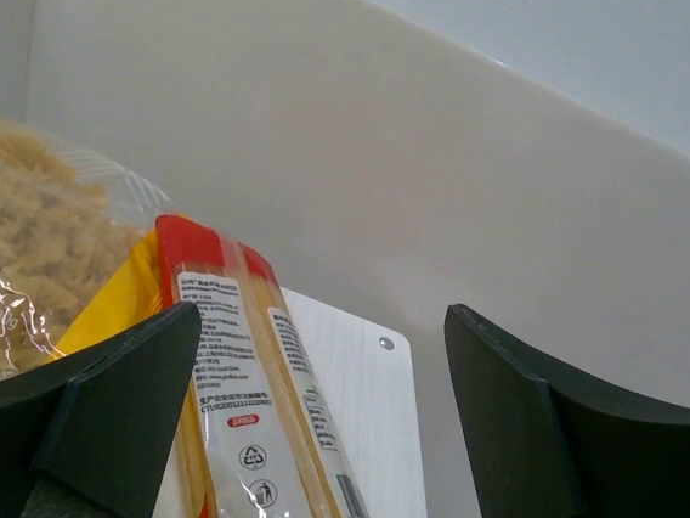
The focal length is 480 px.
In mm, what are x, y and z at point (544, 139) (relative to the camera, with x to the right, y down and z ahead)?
(122, -73, 291)

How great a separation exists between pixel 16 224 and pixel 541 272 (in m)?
0.297

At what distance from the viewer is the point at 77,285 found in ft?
0.658

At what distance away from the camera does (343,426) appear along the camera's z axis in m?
0.271

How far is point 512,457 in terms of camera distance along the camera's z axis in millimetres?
95

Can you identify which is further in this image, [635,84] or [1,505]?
[635,84]

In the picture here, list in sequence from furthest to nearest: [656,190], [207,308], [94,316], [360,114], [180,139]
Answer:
1. [180,139]
2. [360,114]
3. [656,190]
4. [207,308]
5. [94,316]

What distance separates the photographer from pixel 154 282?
245 millimetres

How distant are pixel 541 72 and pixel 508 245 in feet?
0.371

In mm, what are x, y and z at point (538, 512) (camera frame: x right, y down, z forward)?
(33, 43, 82)

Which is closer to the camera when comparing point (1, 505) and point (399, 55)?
point (1, 505)

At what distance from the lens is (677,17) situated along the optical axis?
0.875 ft

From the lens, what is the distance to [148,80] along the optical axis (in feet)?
1.472

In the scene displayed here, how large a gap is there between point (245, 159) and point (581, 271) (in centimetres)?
27.7

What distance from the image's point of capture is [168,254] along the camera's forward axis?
0.835ft

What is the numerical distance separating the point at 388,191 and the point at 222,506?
0.790 feet

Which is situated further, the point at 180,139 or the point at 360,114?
the point at 180,139

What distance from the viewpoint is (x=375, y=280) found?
378 millimetres

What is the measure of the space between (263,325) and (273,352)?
0.76 inches

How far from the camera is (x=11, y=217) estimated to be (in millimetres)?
213

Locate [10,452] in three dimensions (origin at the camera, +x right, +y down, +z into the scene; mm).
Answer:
(-47, 27, 66)

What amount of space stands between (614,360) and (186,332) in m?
0.276

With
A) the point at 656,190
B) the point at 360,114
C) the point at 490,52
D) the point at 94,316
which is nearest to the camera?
the point at 94,316
